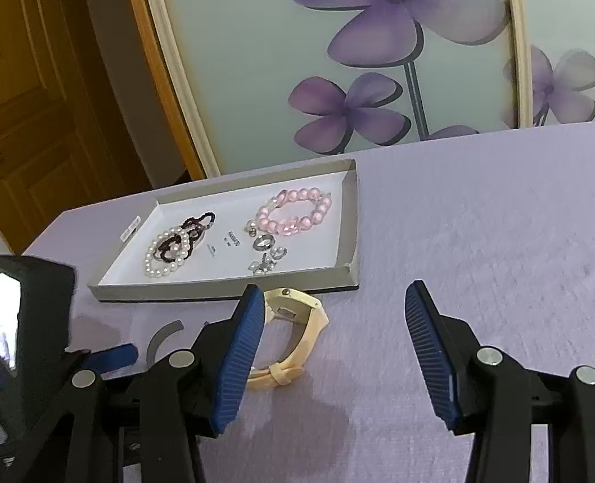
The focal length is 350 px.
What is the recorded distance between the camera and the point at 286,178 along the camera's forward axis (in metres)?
0.43

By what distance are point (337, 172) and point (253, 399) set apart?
284 millimetres

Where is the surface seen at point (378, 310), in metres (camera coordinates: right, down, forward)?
(0.058, 0.052, 0.247)

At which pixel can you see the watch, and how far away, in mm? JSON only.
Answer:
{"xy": [303, 316], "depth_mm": 246}

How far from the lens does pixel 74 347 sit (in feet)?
0.97

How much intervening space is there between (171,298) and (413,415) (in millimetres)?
234

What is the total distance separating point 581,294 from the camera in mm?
187

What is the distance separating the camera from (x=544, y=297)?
0.20 meters

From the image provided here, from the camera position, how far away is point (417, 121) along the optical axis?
0.75 m

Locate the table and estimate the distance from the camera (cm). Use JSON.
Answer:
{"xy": [562, 260], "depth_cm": 21.7}

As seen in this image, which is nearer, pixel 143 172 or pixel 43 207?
pixel 43 207

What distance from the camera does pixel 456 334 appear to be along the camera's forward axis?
8.7 centimetres

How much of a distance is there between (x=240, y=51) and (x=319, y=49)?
0.612 ft

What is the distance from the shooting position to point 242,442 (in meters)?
0.19

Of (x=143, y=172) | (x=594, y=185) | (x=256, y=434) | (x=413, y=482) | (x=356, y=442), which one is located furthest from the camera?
(x=143, y=172)

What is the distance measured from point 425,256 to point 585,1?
0.85m

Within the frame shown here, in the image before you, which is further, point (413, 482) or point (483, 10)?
point (483, 10)

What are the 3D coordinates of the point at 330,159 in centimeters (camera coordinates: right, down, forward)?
(4.7, -11.5, 47.9)

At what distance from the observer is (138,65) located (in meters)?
2.02
